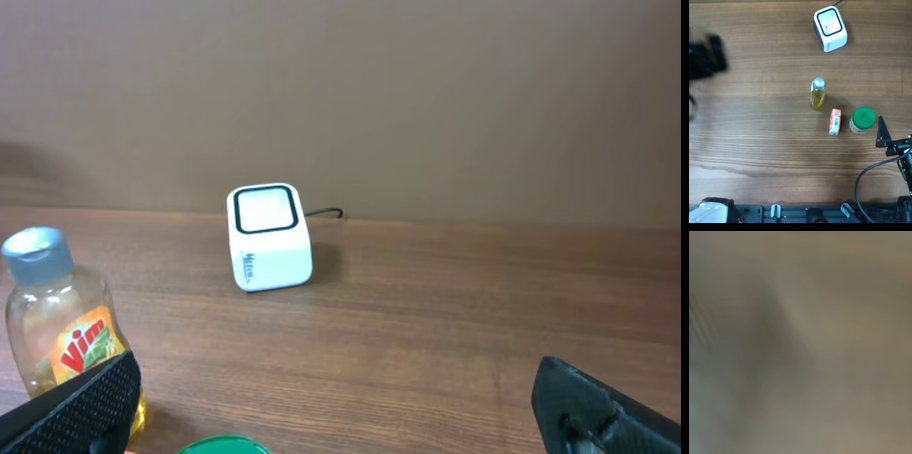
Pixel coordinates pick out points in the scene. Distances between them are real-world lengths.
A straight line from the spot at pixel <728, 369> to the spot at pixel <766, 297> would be 11.6 centimeters long.
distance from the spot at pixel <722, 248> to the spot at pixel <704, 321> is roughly 12.3 centimeters
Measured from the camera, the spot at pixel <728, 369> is 57.7 centimeters away.
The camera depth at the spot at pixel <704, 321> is 60.9 centimeters.
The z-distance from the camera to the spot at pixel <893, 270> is 64.5 centimeters.
